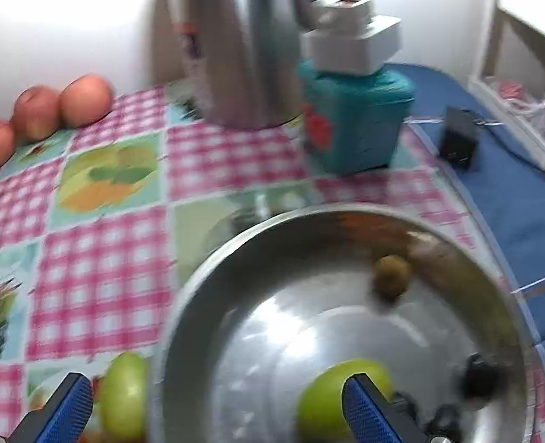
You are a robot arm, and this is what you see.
In the real scene, the green fruit seen at [124, 394] and the surface at [263, 181] are separated by 19.9 cm, point to point.
The distance from the camera to the green fruit seen at [124, 394] comes out to 13.5 cm.
The distance separating the steel bowl seen at [261, 418] and the surface at [69, 414] is roughly 11.8 cm.
